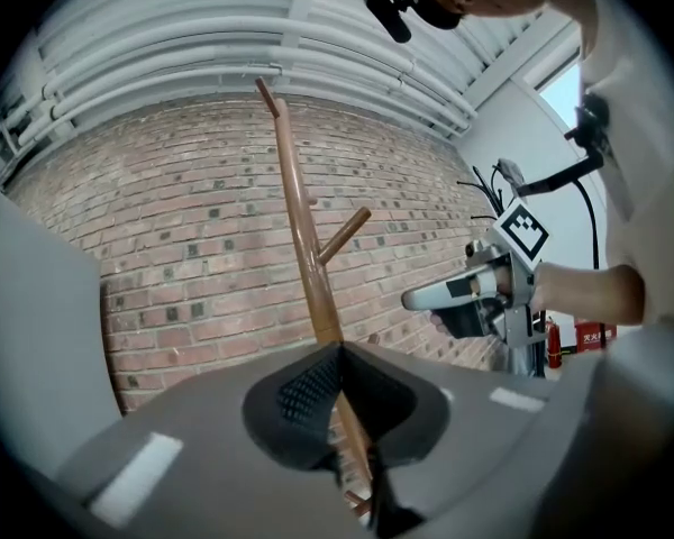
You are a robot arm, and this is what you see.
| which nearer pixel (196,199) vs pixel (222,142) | pixel (196,199) |
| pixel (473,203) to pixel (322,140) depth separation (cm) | 42.2 |
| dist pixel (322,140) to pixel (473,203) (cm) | 128.5 |
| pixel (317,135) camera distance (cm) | 69.4 |
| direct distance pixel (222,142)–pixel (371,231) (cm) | 72.8 |
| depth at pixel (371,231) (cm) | 64.2 |
